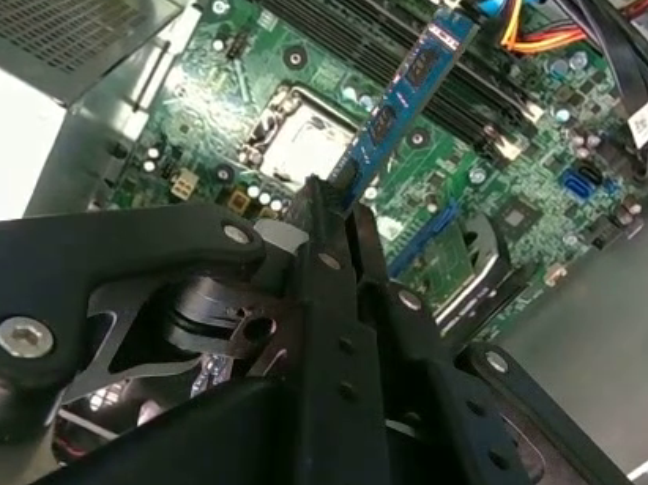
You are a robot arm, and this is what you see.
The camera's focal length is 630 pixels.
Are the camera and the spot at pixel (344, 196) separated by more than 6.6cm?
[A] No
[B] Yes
[B] Yes
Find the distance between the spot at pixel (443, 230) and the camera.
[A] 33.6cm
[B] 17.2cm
[A] 33.6cm
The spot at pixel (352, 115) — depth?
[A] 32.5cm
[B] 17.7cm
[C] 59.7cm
[A] 32.5cm
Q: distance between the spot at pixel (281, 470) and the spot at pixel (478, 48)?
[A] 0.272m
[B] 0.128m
[A] 0.272m
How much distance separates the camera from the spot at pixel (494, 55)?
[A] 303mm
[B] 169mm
[A] 303mm
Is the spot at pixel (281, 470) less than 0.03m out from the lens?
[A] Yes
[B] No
[B] No
